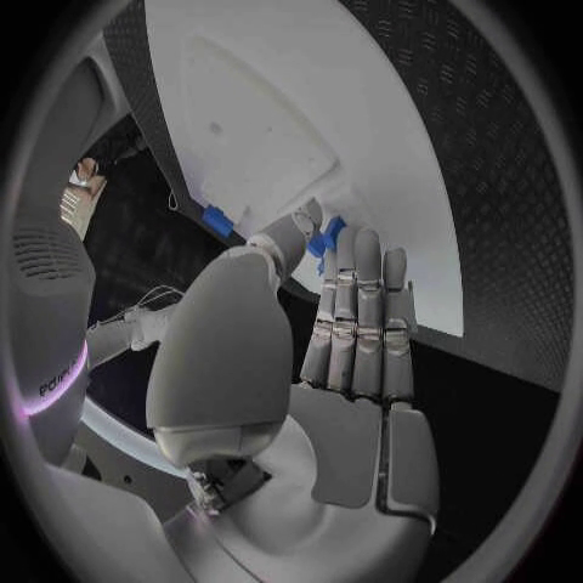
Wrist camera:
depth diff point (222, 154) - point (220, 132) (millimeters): 23
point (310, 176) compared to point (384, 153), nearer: point (384, 153)
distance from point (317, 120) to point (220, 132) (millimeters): 82
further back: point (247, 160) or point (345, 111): point (247, 160)
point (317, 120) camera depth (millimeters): 72
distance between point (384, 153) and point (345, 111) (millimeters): 27
